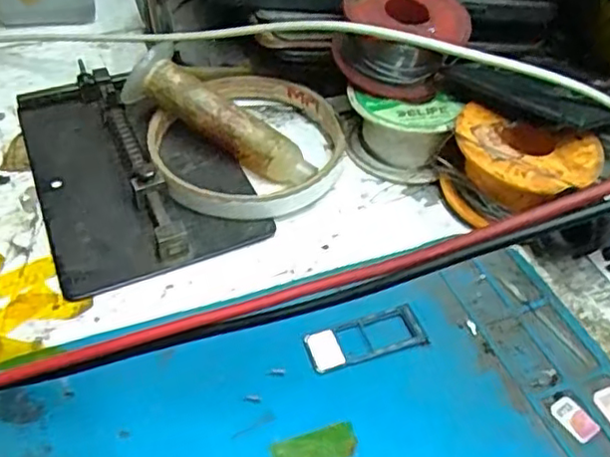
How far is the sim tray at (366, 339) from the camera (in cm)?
20.6
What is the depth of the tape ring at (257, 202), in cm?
27.0
